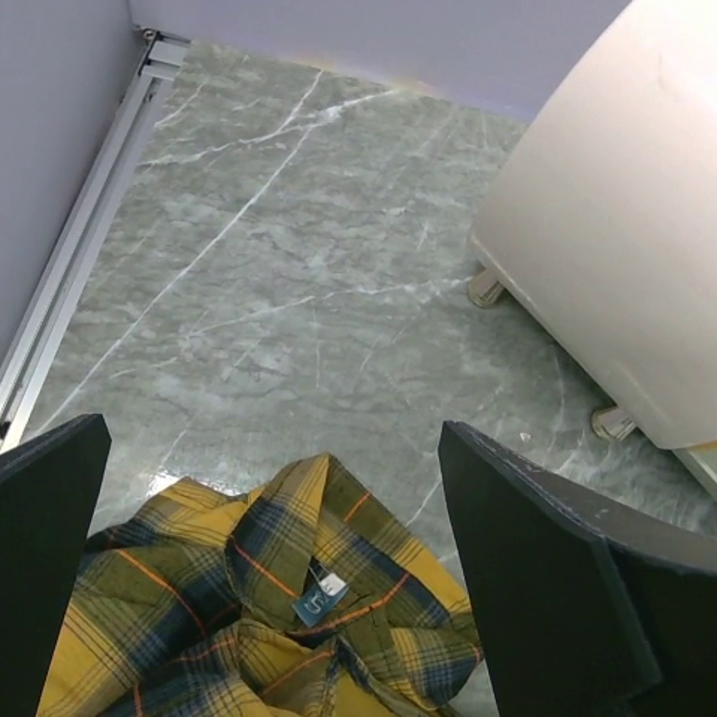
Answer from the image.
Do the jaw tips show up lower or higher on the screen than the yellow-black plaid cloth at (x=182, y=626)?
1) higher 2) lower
1
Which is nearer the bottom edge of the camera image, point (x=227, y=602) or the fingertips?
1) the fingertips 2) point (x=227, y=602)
2
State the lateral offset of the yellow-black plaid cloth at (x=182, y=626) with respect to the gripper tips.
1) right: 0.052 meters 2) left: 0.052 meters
2
